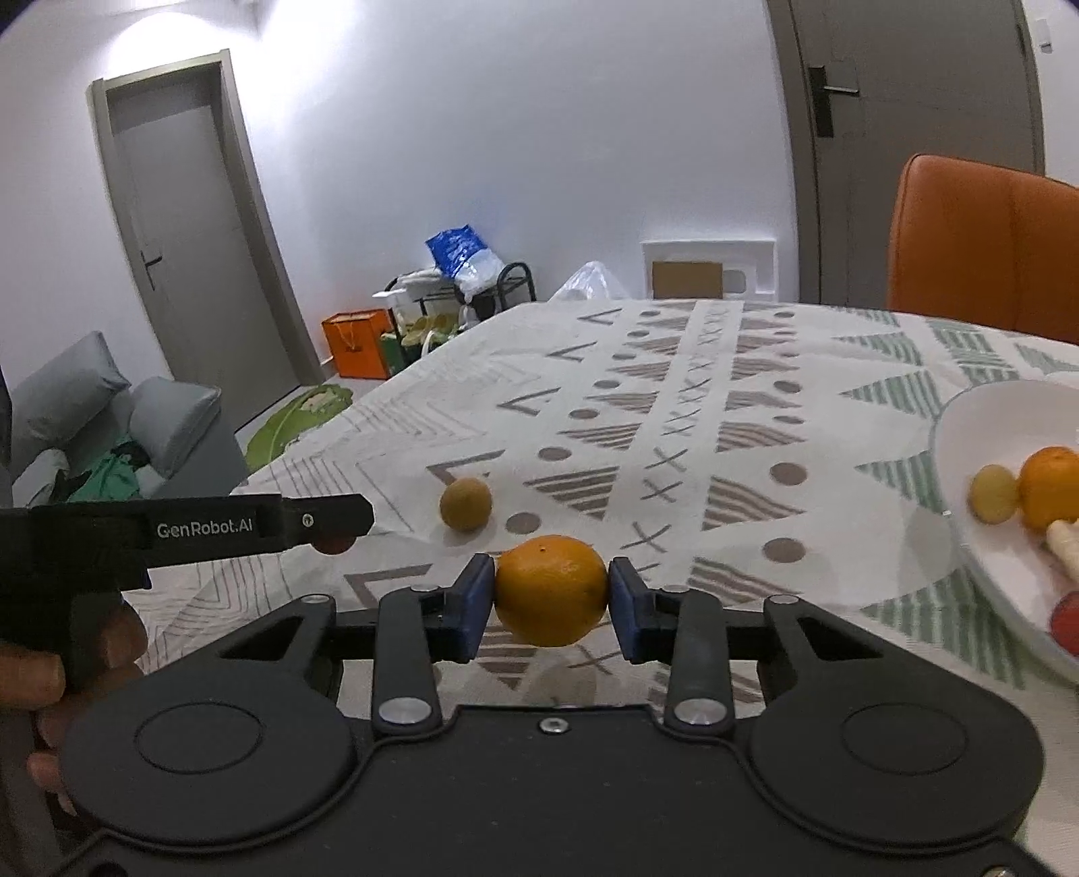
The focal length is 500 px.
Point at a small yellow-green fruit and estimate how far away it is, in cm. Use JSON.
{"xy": [466, 500], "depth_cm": 24.5}
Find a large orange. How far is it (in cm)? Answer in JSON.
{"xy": [552, 579], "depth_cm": 12.2}
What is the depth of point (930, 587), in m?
0.157
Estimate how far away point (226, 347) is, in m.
2.169
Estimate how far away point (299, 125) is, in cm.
190.1
